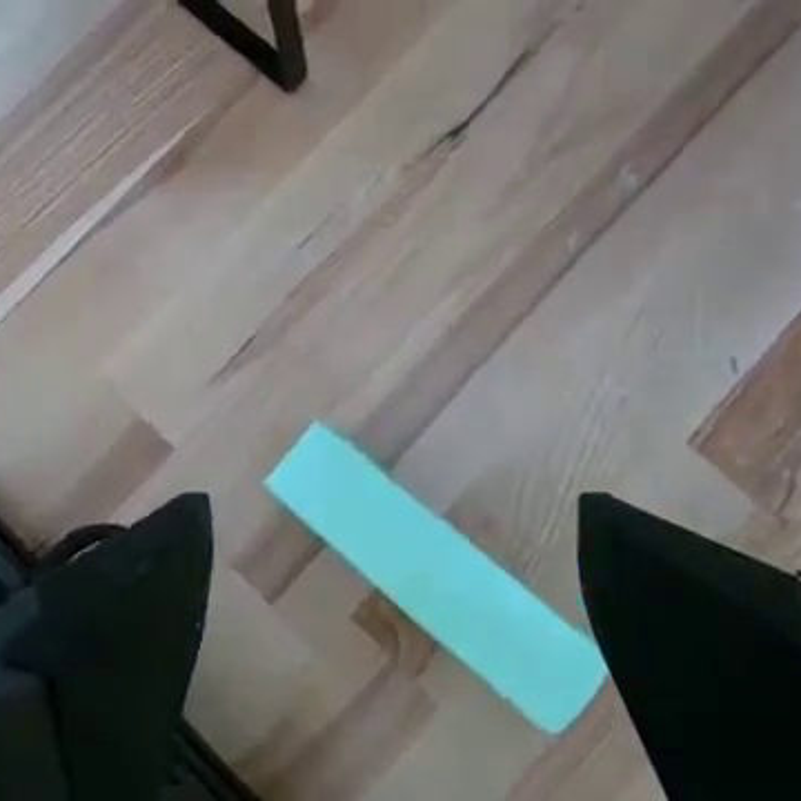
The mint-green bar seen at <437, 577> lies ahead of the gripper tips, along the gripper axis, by 3 inches.
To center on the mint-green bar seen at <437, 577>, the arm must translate right.
